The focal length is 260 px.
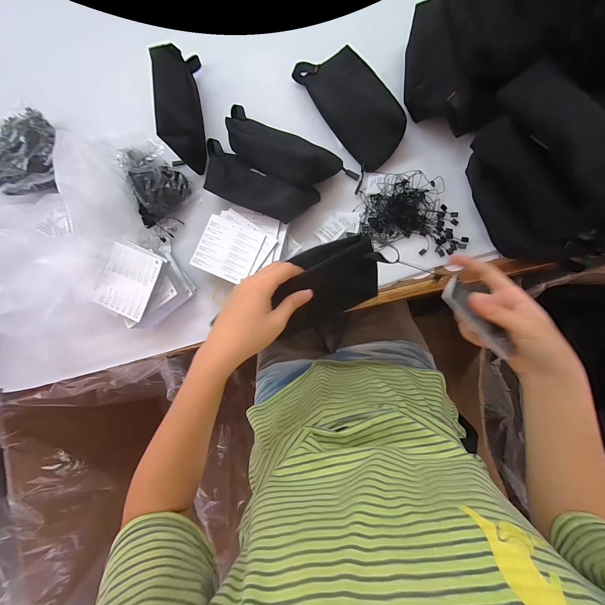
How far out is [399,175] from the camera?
0.409 m

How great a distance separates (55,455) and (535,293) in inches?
48.88

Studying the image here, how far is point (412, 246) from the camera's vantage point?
0.402m

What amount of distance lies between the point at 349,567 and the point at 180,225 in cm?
49.6

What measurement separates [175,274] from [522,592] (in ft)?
1.654

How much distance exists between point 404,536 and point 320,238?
36.1 cm

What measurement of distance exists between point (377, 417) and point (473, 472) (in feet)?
0.334

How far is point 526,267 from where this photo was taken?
38.5cm

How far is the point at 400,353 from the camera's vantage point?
1.521ft

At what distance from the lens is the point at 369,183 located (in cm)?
41.9

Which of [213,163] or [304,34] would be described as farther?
[304,34]

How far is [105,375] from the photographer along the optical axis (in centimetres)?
65.4

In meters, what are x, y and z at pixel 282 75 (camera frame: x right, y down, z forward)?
(-0.035, -0.405, 0.463)

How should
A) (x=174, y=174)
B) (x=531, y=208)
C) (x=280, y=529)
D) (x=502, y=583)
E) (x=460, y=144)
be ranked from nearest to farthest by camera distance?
(x=502, y=583)
(x=280, y=529)
(x=531, y=208)
(x=460, y=144)
(x=174, y=174)

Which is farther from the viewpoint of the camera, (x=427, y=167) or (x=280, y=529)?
(x=427, y=167)

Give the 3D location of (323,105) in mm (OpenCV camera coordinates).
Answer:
(35, -326, 430)

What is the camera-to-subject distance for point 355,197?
16.59 inches

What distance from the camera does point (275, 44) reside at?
0.472 meters

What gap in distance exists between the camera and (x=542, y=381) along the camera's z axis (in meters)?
0.272

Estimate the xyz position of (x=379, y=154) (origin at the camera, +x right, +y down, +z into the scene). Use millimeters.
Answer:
(122, -236, 413)

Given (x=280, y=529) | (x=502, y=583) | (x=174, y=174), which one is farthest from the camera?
(x=174, y=174)

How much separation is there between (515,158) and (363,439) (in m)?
0.386

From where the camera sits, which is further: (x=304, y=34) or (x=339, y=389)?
(x=304, y=34)
